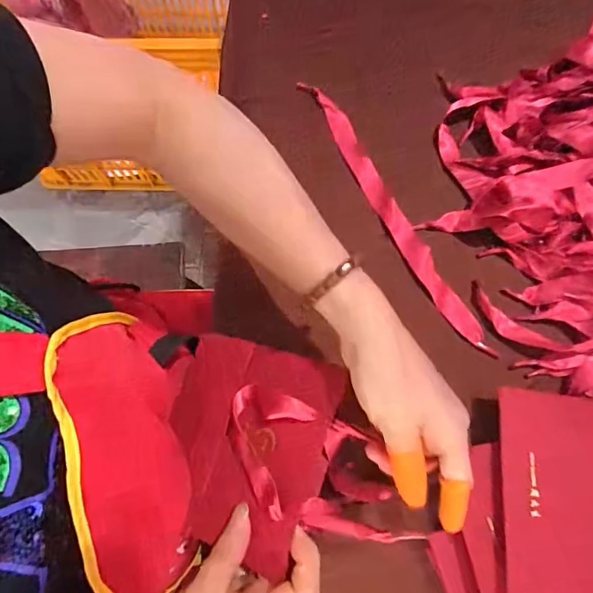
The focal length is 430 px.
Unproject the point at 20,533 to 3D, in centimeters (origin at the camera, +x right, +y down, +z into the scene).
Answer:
(-11.4, 9.8, 18.0)

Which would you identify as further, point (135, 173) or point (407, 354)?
point (135, 173)

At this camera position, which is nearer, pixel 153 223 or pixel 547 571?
pixel 547 571

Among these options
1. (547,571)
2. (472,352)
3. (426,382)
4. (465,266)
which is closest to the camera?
(426,382)

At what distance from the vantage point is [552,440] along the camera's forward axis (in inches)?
12.60

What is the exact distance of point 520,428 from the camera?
32.3 cm

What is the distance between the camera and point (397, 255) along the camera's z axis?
1.292 feet

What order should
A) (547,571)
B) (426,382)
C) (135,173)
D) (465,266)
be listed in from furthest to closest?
1. (135,173)
2. (465,266)
3. (547,571)
4. (426,382)

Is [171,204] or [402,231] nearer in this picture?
[402,231]

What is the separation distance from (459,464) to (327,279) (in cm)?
13.5

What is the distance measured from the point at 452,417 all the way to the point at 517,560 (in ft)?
0.412

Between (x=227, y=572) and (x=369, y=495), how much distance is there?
0.400ft

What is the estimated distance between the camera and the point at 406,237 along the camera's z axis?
388 mm

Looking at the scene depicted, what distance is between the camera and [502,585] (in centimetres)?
28.6

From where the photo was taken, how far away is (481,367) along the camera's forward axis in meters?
0.366

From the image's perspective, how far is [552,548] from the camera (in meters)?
0.290

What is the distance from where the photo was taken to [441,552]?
314mm

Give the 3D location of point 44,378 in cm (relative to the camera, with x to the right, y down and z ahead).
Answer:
(-10.8, 3.5, 18.5)

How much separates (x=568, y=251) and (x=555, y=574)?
0.788 feet

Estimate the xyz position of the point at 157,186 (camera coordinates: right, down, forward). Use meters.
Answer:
(-0.324, -0.257, 1.011)

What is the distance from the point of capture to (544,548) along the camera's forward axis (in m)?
0.290

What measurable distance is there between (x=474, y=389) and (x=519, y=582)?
13.7 cm

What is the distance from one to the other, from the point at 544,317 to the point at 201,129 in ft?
1.036
